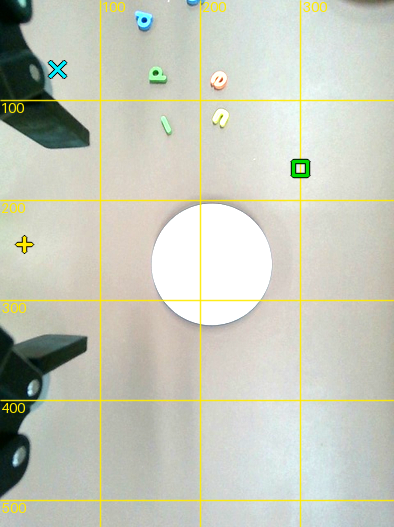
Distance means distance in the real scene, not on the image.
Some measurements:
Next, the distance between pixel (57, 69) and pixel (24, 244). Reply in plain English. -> ~13.5in
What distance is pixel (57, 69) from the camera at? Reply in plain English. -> It's roughly 24.0in from the lens.
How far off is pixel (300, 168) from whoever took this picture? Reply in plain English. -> That's 20.5in.
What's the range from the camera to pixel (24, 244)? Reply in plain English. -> It's about 24.4in away.
